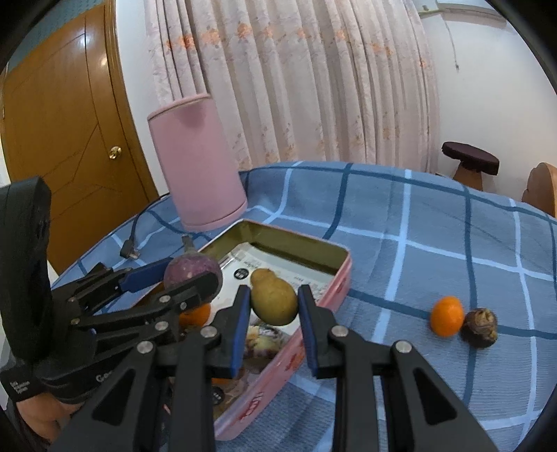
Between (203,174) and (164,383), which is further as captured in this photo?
(203,174)

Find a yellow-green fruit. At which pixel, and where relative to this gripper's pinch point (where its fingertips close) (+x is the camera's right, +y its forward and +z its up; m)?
[273,301], offset (0.000, -0.023, 0.004)

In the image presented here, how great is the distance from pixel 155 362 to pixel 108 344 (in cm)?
3.7

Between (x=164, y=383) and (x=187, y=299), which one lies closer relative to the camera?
(x=164, y=383)

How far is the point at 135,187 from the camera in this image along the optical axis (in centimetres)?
87.9

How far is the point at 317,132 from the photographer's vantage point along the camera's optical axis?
108.1 cm

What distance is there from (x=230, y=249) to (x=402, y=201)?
254 millimetres

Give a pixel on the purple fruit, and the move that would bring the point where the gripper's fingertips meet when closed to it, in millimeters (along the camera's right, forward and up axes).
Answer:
[191,273], offset (-60, 17, 11)

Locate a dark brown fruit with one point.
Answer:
(482,328)

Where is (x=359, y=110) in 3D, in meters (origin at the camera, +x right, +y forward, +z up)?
(0.536, 1.065, 0.788)

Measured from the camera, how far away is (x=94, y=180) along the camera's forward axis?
2.345 ft

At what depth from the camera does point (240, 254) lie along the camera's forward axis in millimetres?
275

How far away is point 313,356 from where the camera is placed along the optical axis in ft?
0.229

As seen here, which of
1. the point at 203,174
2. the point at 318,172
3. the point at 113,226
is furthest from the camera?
the point at 113,226

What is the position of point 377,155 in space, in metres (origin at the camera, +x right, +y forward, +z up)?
(0.769, 1.343, 0.606)

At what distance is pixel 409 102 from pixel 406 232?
190.6 centimetres

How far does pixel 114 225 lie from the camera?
2.828 feet

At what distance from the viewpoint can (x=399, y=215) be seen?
10.49 inches

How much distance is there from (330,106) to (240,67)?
56.5 cm

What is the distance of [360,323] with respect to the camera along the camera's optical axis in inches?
6.76

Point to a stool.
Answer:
(470,163)
